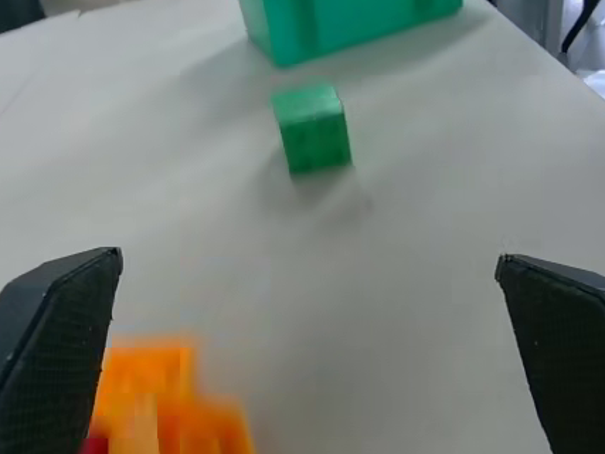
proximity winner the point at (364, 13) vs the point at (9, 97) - the point at (364, 13)
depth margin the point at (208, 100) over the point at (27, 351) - 13.9 in
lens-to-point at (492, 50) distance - 14.9 in
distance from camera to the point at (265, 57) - 18.1 in
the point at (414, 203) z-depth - 10.1 in
